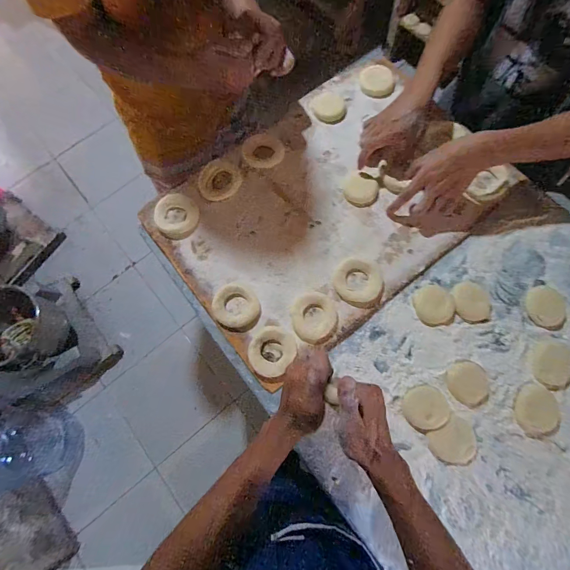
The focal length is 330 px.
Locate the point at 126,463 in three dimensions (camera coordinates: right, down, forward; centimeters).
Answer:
(-68.4, 76.9, 144.2)

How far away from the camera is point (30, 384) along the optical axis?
1252 millimetres

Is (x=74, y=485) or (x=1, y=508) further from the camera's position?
(x=74, y=485)

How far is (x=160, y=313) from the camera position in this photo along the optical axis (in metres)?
1.517

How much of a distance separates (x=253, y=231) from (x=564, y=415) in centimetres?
57.3

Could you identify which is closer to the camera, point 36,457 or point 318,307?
point 318,307

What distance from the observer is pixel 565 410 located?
505mm

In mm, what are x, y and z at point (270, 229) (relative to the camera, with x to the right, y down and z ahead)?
(-27, -101, 611)

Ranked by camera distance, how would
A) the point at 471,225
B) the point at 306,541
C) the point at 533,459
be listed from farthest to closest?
the point at 471,225 → the point at 533,459 → the point at 306,541

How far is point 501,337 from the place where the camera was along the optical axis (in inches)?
21.52

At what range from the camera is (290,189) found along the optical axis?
0.633 m

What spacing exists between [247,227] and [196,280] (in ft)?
0.436

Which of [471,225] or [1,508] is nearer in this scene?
[471,225]

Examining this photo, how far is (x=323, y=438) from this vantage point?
1.677ft

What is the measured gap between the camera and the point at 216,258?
60.2cm

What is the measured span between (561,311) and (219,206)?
612 millimetres

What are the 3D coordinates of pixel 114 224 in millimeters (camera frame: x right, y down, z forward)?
(-866, -308, 1699)

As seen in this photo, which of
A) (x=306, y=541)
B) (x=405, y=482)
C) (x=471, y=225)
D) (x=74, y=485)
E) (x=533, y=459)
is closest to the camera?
(x=405, y=482)

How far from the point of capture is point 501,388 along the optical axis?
0.518 meters

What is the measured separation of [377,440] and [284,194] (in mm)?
441

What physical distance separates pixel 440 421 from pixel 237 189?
52.2cm

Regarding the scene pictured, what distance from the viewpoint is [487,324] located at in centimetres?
55.5

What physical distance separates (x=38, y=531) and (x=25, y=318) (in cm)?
80.2
